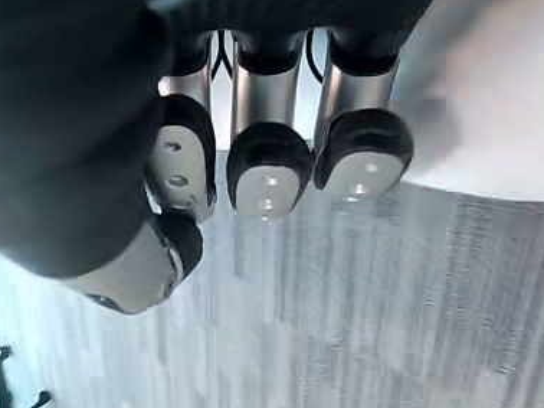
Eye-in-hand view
Prompt: What's the distance from my viewpoint to the spot at (157, 352) (cm)? Round it. Reply in plain English.
Response: Close to 107 centimeters.

Prompt: Find the distance between the spot at (354, 362) and the camera. Measure in cm. Round it. Reply in plain English.
Response: I'd say 74 centimeters.

Prompt: distance camera the spot at (180, 254)
Measure in cm. Round it. Reply in plain English.
Response: Estimated at 13 centimeters.

Prompt: How far away from the viewer does the spot at (536, 54) sit (cm)? Round it. Reply in plain English.
Response: The spot at (536, 54) sits about 14 centimeters away.

